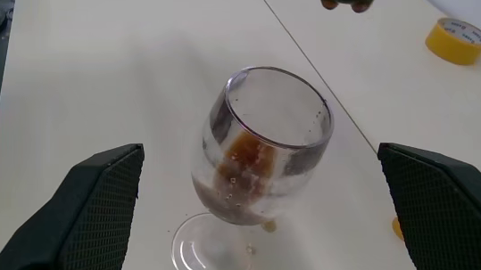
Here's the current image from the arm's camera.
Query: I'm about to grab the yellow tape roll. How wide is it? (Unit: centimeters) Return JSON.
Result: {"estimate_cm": 8.4}
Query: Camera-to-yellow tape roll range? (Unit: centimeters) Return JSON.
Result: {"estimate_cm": 54.2}
